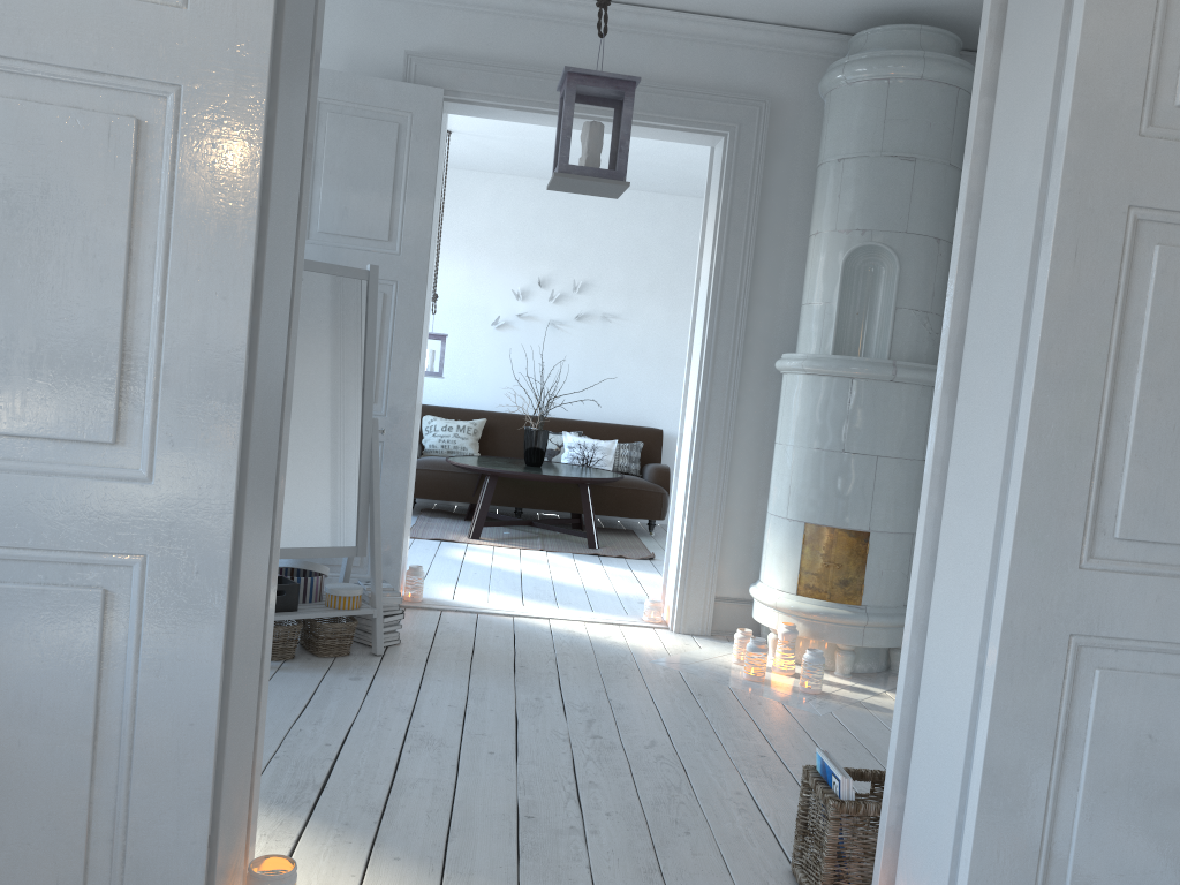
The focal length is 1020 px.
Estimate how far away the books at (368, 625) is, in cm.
410.5
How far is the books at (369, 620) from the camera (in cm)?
410.7
